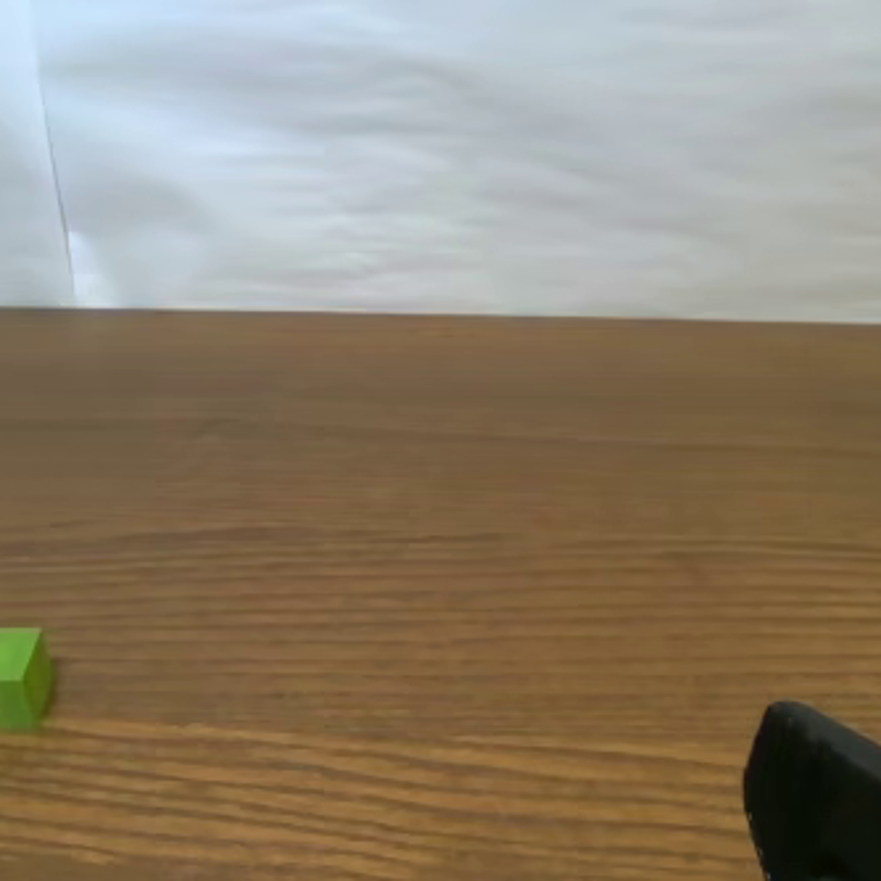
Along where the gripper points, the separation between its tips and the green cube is 16.5 cm.
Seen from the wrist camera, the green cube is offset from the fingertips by 11.7 cm left.
